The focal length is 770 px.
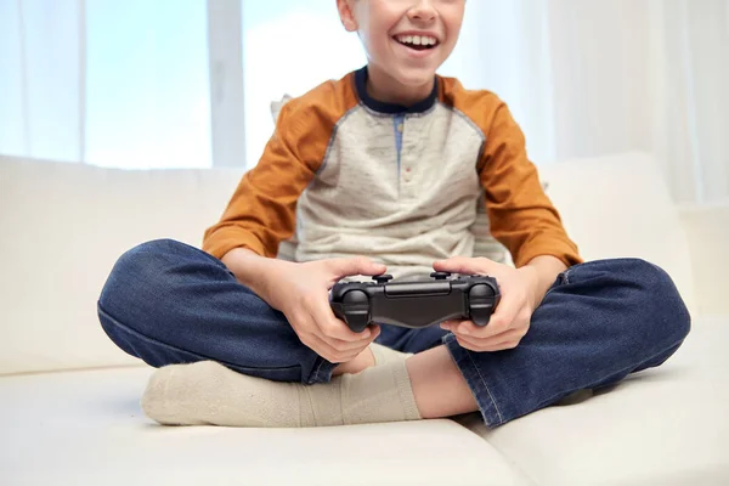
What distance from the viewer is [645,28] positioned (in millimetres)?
2188

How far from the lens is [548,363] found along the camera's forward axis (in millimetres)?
742

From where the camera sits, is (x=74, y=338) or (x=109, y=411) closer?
(x=109, y=411)

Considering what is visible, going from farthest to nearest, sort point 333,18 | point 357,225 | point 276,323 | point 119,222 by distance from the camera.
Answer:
1. point 333,18
2. point 119,222
3. point 357,225
4. point 276,323

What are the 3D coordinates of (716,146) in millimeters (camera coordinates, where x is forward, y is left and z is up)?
(2160, -986, 271)

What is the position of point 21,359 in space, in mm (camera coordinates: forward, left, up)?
(1172, 522, -176)

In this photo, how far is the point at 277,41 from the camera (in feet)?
6.51

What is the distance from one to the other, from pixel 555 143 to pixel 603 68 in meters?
0.25

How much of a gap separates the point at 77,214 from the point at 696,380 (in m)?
0.95

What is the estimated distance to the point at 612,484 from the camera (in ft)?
1.90

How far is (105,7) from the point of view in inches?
71.8

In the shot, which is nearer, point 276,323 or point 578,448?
point 578,448

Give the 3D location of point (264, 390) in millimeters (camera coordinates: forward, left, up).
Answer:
(758, 99, -145)

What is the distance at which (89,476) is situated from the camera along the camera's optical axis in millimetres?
591

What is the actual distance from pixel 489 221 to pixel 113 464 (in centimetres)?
67

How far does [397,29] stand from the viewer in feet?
3.34

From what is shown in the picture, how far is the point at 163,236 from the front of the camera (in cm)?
130

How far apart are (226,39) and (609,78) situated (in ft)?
3.49

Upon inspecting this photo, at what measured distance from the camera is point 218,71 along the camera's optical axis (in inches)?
79.4

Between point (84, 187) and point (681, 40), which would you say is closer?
point (84, 187)

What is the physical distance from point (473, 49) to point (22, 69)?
1.15 m

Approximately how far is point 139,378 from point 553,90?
59.1 inches

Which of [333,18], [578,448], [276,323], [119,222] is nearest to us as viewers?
[578,448]
